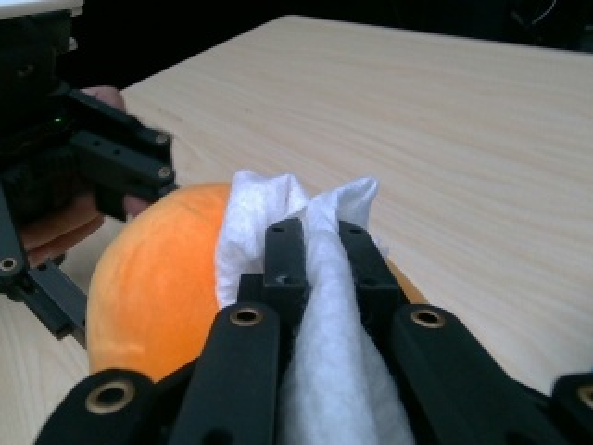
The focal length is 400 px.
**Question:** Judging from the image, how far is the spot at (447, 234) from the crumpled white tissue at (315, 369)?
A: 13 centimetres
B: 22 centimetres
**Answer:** B: 22 centimetres

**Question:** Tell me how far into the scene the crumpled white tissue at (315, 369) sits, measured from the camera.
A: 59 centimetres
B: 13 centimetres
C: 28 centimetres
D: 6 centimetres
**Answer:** D: 6 centimetres

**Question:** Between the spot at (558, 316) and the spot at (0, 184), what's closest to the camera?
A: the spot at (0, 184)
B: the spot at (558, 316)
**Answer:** A: the spot at (0, 184)

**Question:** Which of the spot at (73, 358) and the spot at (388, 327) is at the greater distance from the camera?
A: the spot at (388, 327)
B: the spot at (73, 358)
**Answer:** B: the spot at (73, 358)

